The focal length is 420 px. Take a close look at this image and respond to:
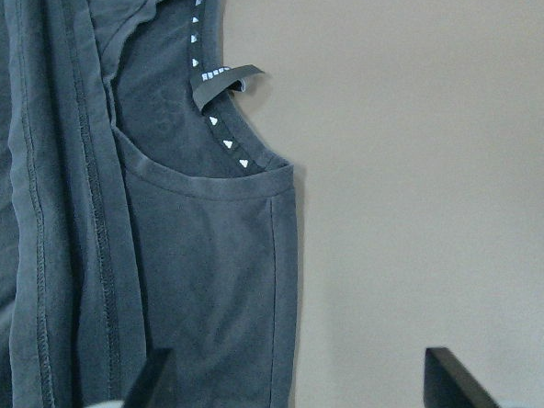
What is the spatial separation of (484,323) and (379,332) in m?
0.060

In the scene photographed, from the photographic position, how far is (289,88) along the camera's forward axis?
13.19 inches

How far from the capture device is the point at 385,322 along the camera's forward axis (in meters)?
0.248

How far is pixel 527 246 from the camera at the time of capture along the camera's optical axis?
10.40 inches

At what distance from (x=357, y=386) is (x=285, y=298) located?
62mm

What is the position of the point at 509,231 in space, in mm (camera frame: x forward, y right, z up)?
(269, 149, -17)

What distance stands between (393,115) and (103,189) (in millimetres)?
217

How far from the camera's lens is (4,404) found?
234 mm

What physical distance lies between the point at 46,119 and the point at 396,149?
0.260 metres

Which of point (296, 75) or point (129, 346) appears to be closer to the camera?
point (129, 346)

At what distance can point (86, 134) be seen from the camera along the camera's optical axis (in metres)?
0.314

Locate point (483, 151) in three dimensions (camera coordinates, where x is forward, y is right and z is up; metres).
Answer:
(0.298, 0.148, 0.037)

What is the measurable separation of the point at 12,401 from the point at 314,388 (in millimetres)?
168

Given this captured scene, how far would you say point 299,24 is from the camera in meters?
0.368

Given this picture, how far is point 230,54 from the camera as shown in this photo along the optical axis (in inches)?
13.97

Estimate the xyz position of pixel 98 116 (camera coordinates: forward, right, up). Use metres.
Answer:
(0.323, -0.132, 0.067)

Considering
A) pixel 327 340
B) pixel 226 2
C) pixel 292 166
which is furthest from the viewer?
pixel 226 2

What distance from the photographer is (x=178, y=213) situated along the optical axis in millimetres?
287

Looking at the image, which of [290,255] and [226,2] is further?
[226,2]

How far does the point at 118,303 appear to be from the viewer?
0.857 ft

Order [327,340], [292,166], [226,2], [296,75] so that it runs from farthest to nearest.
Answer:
1. [226,2]
2. [296,75]
3. [292,166]
4. [327,340]

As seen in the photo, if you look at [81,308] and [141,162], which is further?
[141,162]

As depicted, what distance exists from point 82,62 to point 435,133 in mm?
291
